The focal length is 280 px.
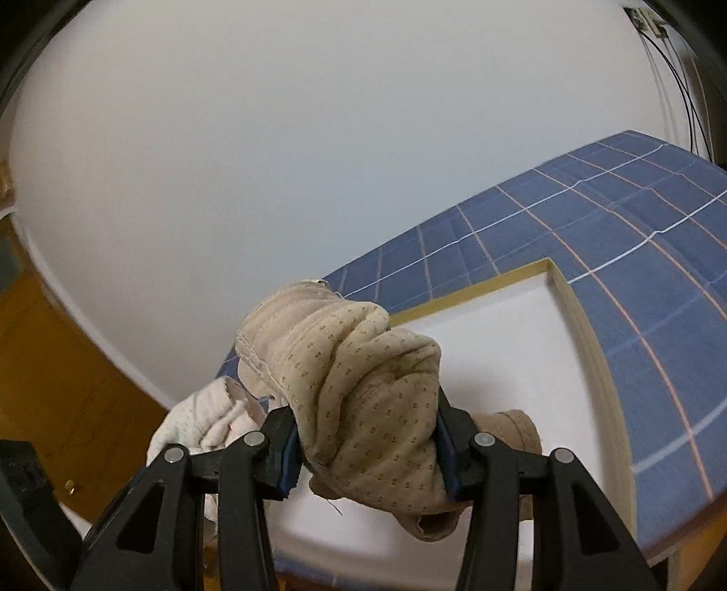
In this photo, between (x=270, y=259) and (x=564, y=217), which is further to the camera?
(x=270, y=259)

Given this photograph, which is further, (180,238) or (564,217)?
(180,238)

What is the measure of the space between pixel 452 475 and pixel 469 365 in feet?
0.53

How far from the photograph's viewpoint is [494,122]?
339 mm

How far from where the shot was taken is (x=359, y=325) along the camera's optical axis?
10.4cm

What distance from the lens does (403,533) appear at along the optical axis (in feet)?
0.47

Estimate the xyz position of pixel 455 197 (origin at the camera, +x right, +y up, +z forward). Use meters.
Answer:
(0.151, 0.193, 0.440)

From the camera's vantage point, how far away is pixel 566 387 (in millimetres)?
151

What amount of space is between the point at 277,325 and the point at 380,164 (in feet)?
1.28

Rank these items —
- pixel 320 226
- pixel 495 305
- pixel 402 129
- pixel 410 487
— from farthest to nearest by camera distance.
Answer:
pixel 320 226 → pixel 402 129 → pixel 495 305 → pixel 410 487

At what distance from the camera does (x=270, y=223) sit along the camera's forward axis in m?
0.50

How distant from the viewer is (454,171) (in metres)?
0.41

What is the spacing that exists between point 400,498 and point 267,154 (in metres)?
0.51

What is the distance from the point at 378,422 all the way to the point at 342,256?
0.47 metres

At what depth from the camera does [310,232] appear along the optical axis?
0.51 m

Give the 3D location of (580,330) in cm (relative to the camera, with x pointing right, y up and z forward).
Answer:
(16.2, -1.6, 17.0)

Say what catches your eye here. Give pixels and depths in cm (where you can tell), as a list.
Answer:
- wooden door [59,390]
- white tray [522,363]: 19.0 cm
- white underwear [204,418]

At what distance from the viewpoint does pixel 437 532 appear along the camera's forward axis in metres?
0.09
